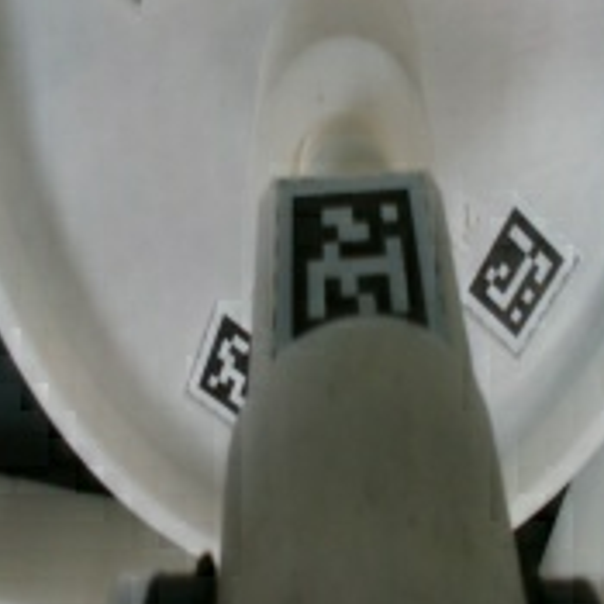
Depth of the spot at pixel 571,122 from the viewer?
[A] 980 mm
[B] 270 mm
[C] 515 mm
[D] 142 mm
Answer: D
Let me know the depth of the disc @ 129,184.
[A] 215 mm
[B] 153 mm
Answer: B
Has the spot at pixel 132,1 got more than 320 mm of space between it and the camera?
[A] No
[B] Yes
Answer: A
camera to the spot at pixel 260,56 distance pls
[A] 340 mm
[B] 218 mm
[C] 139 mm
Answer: C
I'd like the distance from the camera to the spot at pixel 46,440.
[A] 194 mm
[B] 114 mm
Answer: A
